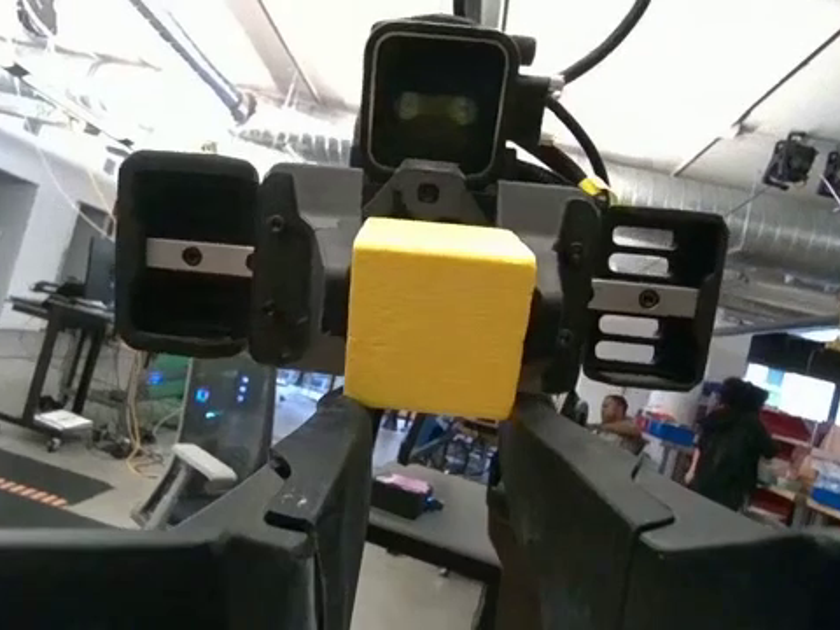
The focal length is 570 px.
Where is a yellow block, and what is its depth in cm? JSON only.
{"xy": [443, 277], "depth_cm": 9.7}
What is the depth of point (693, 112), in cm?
284.1
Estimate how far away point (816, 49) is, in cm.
233.7
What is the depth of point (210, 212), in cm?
17.9
